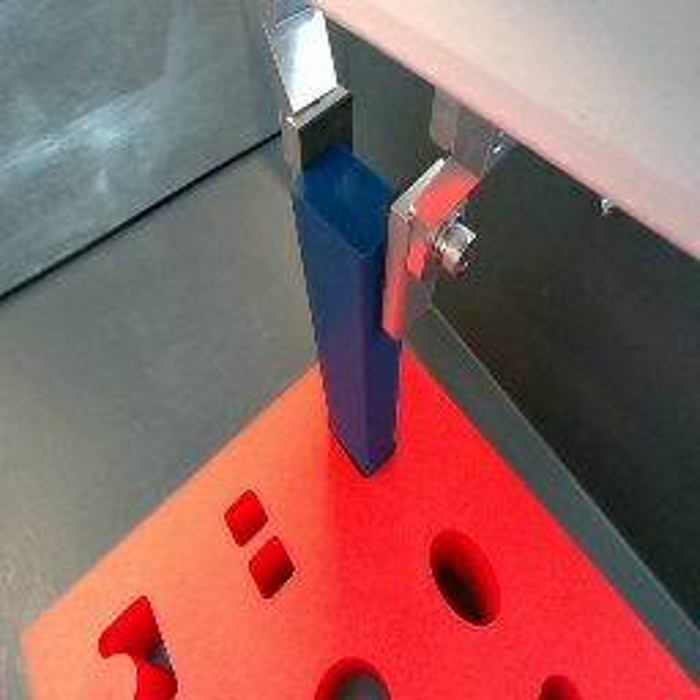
What depth does the camera see the surface at (x=523, y=47) at? No need to be exact. -> 66 mm
Judging from the image, how far is the surface at (x=252, y=154) from the surface at (x=504, y=236)? No need to be exact. -> 277 mm
Report the depth value at the surface at (x=332, y=559). No need to be exact. -> 217 mm
What is the depth separation between the surface at (x=425, y=414) and the surface at (x=252, y=154), the farther of the two? No need to be exact. -> 193 mm
Is it the surface at (x=132, y=58) or the surface at (x=504, y=236) that's closer to the camera? -> The surface at (x=504, y=236)
The surface at (x=425, y=414) and the surface at (x=583, y=318): distance? No need to be exact. -> 100 mm
Could you estimate how far the surface at (x=583, y=318) is from the camera? No need to be exact. -> 244 mm
